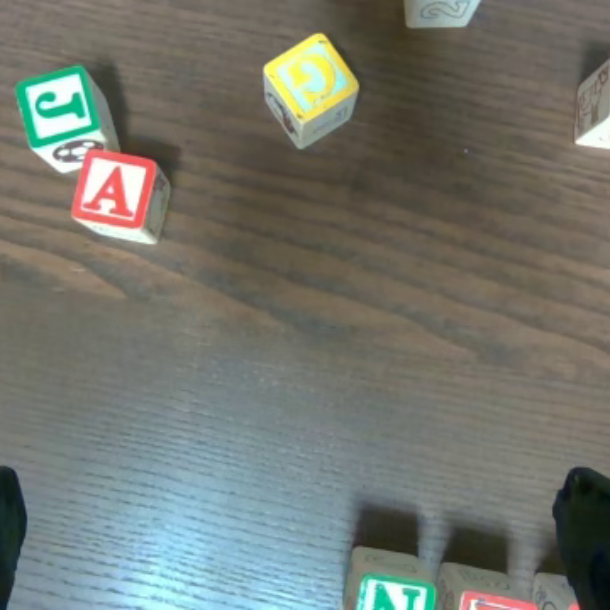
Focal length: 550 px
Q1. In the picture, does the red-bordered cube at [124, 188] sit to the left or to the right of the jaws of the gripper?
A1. left

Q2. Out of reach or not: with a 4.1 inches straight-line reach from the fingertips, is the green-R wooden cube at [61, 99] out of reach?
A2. yes

